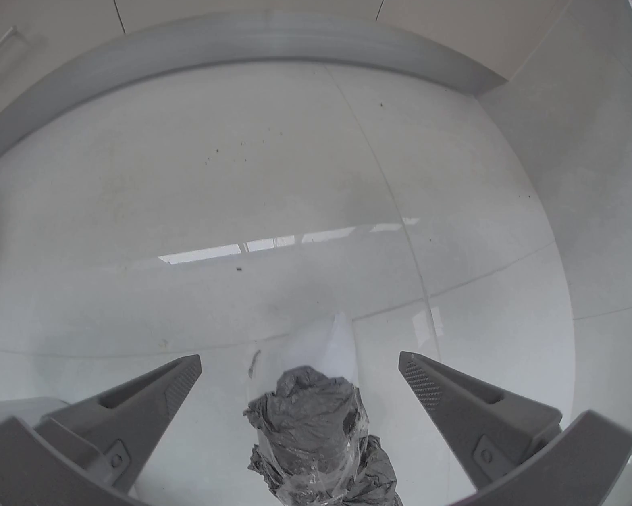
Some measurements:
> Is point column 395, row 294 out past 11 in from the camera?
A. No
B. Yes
A. No
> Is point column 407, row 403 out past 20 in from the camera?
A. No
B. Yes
A. No
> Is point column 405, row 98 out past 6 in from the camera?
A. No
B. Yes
B. Yes
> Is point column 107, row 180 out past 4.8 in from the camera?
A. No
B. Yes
B. Yes
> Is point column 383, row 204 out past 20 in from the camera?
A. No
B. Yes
A. No
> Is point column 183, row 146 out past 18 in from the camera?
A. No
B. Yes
A. No
